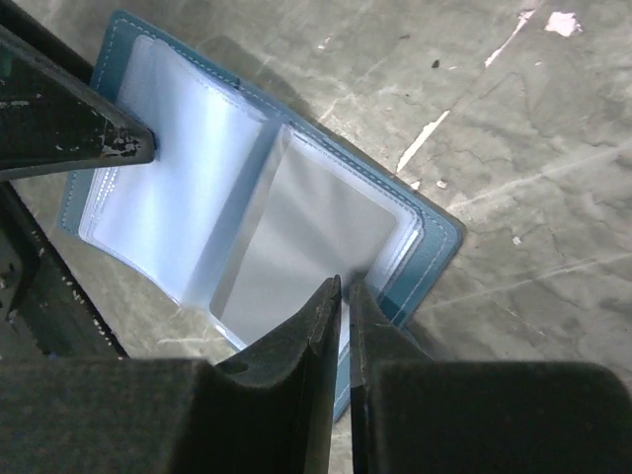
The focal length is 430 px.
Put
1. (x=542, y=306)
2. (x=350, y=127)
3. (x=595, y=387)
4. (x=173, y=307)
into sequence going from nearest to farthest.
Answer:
1. (x=595, y=387)
2. (x=542, y=306)
3. (x=350, y=127)
4. (x=173, y=307)

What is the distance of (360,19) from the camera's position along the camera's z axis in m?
0.139

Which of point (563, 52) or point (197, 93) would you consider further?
point (197, 93)

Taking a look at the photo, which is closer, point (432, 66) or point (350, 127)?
point (432, 66)

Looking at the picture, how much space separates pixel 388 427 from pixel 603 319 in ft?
0.374

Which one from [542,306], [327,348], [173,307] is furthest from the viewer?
[173,307]

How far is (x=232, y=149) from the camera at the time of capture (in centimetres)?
16.5

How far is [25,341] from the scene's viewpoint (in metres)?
0.319

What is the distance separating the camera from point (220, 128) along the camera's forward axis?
0.165 meters

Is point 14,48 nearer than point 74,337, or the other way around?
point 14,48

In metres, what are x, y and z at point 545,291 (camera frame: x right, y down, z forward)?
(0.069, 0.016, 0.121)

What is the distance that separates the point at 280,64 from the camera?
0.524ft

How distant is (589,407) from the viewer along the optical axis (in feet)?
0.095

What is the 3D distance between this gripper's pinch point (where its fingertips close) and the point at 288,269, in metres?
0.031

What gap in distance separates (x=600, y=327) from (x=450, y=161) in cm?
6.5

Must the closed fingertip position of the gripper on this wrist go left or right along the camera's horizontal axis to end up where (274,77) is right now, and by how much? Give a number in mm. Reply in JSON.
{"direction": "left", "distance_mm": 26}

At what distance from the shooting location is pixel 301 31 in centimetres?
15.2

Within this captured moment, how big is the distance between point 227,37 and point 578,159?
0.135m

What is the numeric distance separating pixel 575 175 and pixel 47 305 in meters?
0.314

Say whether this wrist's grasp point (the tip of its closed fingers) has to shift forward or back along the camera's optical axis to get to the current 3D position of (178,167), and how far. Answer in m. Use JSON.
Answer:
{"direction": "forward", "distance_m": 0.029}

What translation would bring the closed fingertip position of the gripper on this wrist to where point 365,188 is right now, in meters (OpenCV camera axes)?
(0.007, -0.035, -0.001)

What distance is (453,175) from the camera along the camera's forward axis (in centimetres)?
13.1

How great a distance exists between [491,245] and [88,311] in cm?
24.3

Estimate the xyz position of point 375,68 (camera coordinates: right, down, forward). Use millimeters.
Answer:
(20, -55, 139)

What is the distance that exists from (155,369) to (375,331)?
6.6cm

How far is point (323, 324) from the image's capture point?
3.96 inches

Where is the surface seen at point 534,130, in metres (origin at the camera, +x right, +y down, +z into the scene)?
(0.062, -0.030, 0.115)
